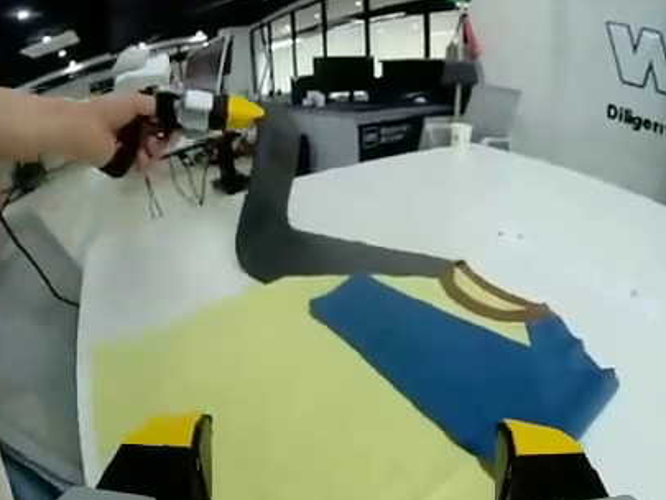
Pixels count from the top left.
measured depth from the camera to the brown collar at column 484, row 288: 37 centimetres
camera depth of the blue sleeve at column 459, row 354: 29 centimetres
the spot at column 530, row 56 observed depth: 193 centimetres
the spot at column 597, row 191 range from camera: 68 centimetres
